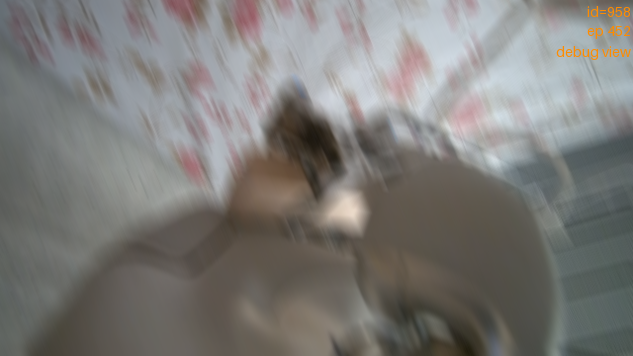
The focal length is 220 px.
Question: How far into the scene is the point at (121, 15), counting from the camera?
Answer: Around 14.2 in.

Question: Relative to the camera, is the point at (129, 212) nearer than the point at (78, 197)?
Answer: No.

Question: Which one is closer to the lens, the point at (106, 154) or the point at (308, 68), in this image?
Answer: The point at (308, 68).

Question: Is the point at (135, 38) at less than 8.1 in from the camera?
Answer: No.

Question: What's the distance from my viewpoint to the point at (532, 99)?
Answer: Around 20.7 in.

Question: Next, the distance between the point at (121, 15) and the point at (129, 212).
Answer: Around 16.1 in.

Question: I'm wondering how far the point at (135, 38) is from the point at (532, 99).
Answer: Around 33.3 in.

